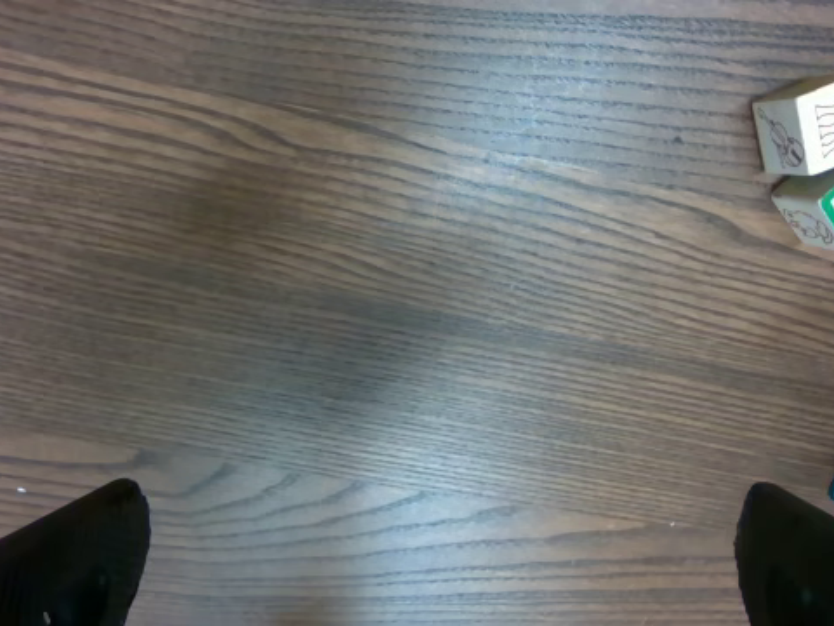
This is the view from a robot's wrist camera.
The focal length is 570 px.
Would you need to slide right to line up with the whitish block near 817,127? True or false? true
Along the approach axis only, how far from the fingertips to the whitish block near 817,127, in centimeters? 14.7 centimeters
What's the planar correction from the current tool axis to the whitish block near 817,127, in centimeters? right 14.3 centimeters / up 4.3 centimeters
